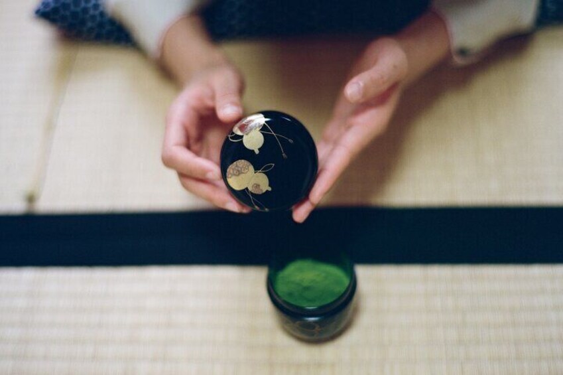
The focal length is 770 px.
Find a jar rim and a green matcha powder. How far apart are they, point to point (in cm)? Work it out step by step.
Jar rim: at (316, 309), depth ≈ 56.3 cm
Green matcha powder: at (310, 283), depth ≈ 59.5 cm
Difference in the image plane ≈ 1.6 cm
Depth difference = 59.5 - 56.3 = 3.2 cm
Total distance = √(difference in the image plane² + depth difference²) = √(1.6² + 3.2²) = 3.6 cm
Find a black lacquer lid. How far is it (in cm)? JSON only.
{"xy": [268, 161], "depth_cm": 54.7}
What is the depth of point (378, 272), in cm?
63.9
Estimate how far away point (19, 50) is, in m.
0.794
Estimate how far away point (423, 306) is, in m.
0.622
